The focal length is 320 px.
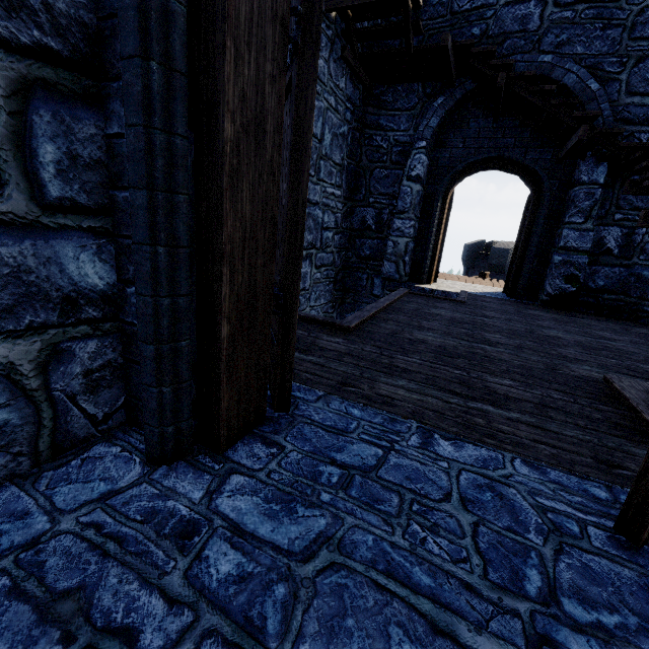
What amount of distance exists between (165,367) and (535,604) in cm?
148

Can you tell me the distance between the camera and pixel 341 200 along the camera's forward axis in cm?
734

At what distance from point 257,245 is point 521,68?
7.35 m

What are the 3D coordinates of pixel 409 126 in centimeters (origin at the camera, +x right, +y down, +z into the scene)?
(182, -425, 696)

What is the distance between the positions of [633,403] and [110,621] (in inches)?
118

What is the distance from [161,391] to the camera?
51.1 inches

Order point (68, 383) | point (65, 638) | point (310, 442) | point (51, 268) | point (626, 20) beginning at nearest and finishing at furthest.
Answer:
1. point (65, 638)
2. point (51, 268)
3. point (68, 383)
4. point (310, 442)
5. point (626, 20)

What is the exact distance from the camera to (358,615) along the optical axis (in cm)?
93

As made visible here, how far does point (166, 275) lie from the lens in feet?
3.87

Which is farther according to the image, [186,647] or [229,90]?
[229,90]

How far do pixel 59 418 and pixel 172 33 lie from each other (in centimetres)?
147

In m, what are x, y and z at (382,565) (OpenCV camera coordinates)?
(0.19, 0.80, 1.08)

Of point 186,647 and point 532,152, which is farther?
point 532,152

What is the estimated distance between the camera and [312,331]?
11.1 feet

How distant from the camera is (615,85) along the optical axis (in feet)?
18.1

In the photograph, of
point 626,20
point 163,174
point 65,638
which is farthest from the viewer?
point 626,20

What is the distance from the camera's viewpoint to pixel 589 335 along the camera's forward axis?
451 cm

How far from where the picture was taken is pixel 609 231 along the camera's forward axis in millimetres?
5953

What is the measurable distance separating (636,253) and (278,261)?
7.10m

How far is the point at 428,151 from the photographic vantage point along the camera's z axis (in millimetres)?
6969

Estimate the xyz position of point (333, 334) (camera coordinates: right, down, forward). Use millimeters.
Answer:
(90, 100, 3379)

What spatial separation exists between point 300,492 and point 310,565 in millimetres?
304

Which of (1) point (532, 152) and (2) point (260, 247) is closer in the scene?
(2) point (260, 247)
